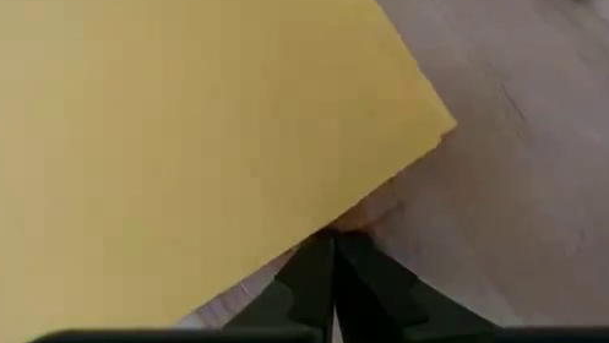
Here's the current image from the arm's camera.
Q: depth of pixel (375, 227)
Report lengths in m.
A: 0.096
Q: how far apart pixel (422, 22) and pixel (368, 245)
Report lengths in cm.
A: 5.0
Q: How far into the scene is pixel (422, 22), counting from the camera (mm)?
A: 87
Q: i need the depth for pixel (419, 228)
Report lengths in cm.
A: 9.3
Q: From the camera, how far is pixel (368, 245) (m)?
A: 0.091
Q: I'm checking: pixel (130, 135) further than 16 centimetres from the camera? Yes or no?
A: No
